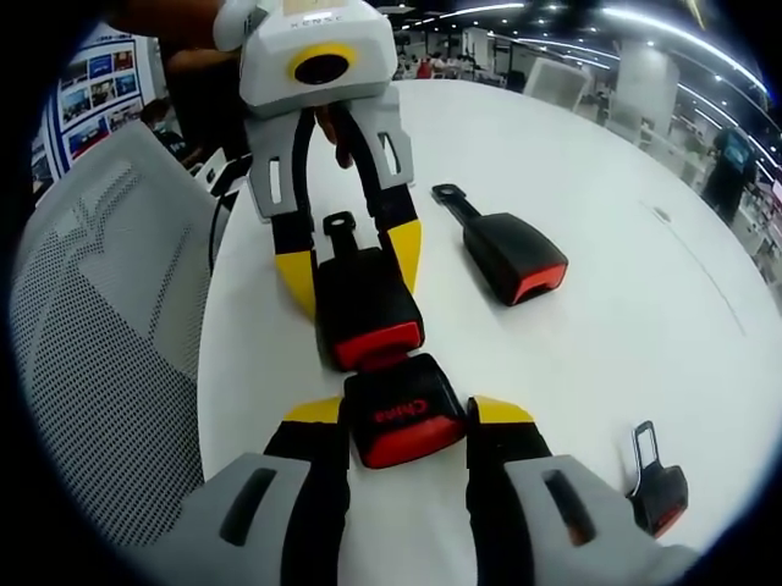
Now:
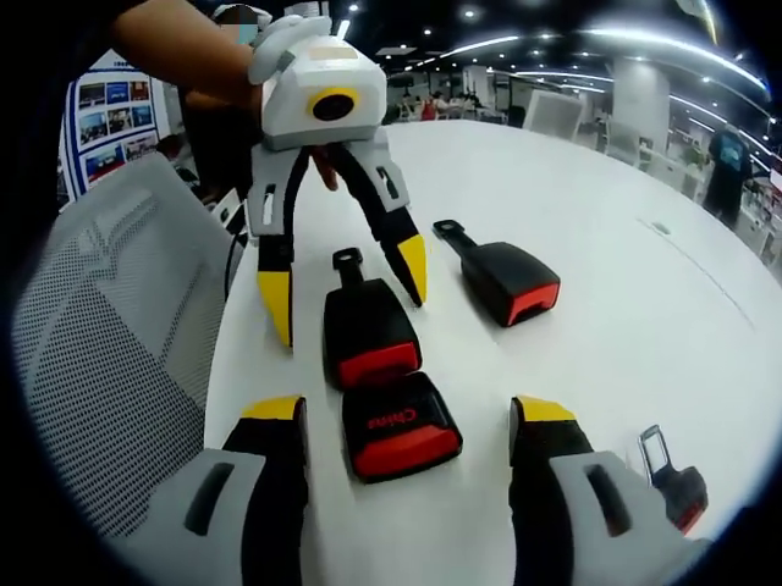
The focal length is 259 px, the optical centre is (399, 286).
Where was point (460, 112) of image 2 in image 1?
[456, 73]
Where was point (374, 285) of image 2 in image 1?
[370, 254]
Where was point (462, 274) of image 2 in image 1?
[464, 244]
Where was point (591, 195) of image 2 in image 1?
[594, 171]
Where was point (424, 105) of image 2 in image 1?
[420, 64]
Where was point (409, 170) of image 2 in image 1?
[406, 128]
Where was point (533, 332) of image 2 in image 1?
[537, 313]
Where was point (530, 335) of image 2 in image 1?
[533, 314]
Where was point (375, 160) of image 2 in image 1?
[378, 124]
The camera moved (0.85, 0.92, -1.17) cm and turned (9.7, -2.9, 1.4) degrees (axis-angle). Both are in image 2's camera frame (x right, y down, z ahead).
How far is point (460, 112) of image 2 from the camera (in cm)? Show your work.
Same point in image 1: (456, 73)
Lens distortion: too large to triangulate
Depth ≈ 398.4 cm
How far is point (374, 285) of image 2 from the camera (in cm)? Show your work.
Same point in image 1: (370, 254)
Lens distortion: small
Corrected for the turn = (370, 254) rotated by (-9.7, 2.9, -1.4) degrees = (383, 299)
Shift in y = 299 − 285 = 14 px
Pixels from centre = 299 − 286 = 13 px
Depth = (focal length × move down − pixels from centre × move ahead) ÷ shift = (259 × 0.92 − 13 × (-1.17)) ÷ 14 = (238.28 − (-15.21)) ÷ 14 = 253.49 ÷ 14 = 18.1 cm
